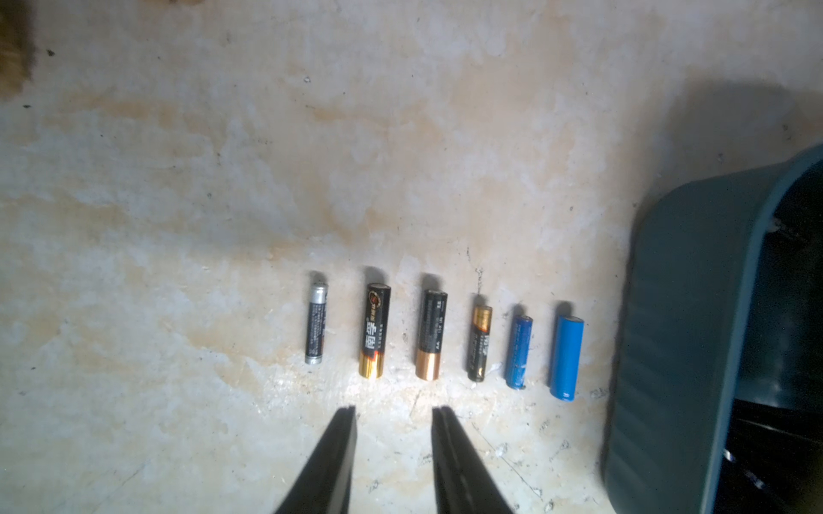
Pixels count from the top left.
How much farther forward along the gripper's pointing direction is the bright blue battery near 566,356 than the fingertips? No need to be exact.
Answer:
Around 7 centimetres forward.
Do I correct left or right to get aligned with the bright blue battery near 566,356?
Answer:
I'd say right.
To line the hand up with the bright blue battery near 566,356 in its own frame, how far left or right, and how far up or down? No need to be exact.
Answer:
The gripper should go 10 centimetres right and 4 centimetres down.
